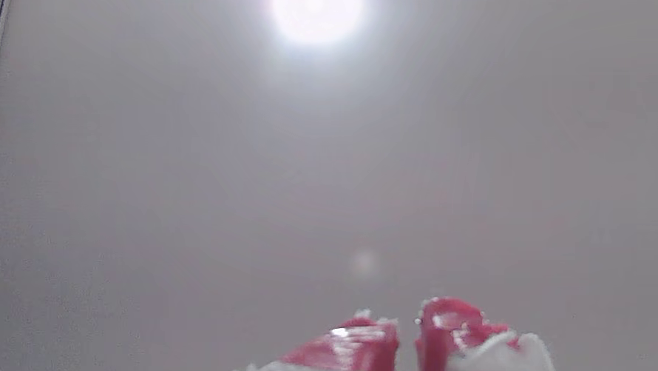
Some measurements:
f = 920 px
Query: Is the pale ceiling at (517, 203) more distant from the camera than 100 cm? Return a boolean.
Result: false
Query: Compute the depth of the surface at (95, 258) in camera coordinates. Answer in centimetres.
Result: ~51.4 cm
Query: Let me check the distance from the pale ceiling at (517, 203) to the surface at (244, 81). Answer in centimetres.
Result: ~17.6 cm
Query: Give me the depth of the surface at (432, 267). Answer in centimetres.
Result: ~52.1 cm
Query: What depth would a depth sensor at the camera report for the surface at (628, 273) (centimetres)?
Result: ~52.4 cm
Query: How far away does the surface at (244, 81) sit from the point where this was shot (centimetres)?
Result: ~53.6 cm
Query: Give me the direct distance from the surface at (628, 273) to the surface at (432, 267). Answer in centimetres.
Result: ~12.1 cm
